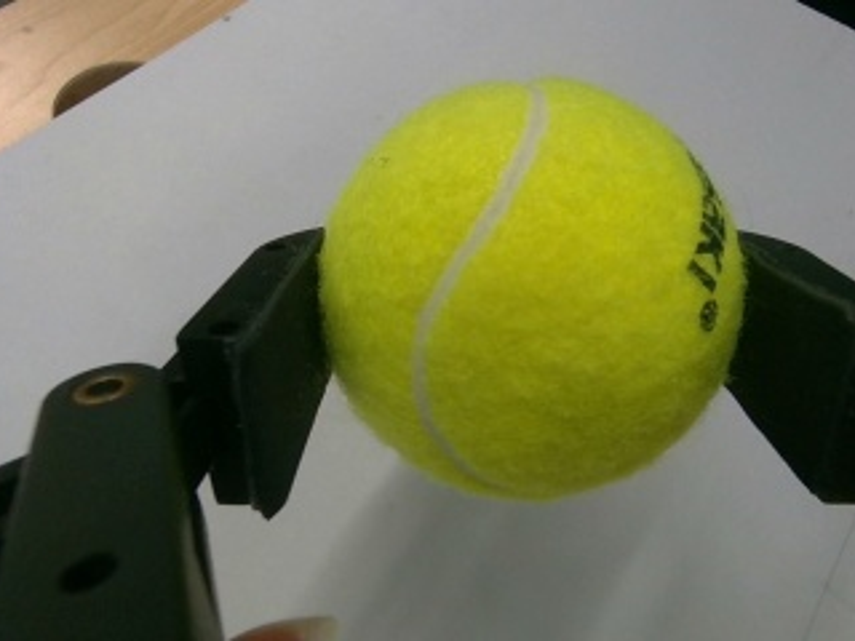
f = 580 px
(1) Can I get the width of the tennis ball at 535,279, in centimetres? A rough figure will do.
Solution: Approximately 6 centimetres.
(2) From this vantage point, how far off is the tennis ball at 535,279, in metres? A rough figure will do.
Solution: Roughly 0.08 metres.
